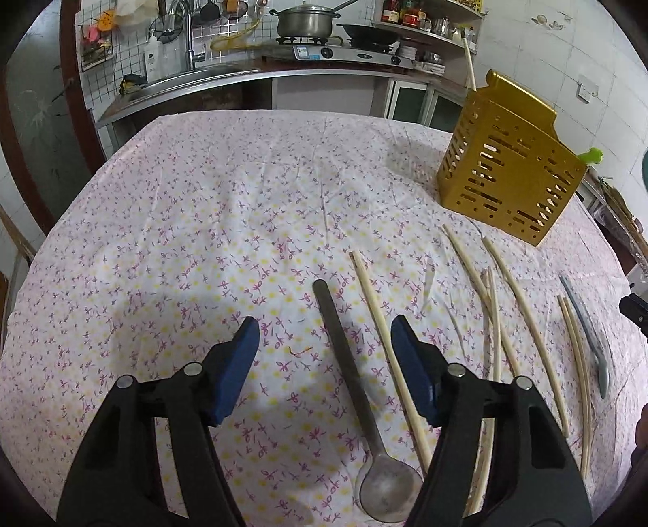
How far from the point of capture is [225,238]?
0.186 meters

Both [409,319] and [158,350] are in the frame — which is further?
[409,319]

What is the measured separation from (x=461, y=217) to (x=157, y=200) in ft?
1.041

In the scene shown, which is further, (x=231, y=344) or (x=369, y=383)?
(x=369, y=383)

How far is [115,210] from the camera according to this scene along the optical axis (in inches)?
7.60

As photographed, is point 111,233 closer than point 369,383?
No

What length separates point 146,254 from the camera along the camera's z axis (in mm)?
168

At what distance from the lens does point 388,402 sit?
0.409ft

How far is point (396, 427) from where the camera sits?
115mm

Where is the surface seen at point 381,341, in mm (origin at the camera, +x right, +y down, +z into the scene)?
(36, 52, 150)

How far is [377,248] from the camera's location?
0.643 feet

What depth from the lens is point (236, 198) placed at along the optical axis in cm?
21.6

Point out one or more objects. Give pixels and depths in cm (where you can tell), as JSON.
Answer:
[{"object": "metal spoon", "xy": [344, 364], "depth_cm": 13.7}, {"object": "holder", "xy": [510, 171], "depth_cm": 19.0}, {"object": "sink", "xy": [190, 77], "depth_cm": 70.1}, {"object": "stove", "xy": [358, 55], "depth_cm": 82.6}, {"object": "chopstick", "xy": [388, 352]}]

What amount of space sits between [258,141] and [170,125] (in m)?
0.196

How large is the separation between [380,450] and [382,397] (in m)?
0.033

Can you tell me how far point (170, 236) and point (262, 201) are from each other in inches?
3.47

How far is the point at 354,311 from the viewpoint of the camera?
160mm

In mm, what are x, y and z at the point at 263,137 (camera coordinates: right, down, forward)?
(-80, -162, 300)
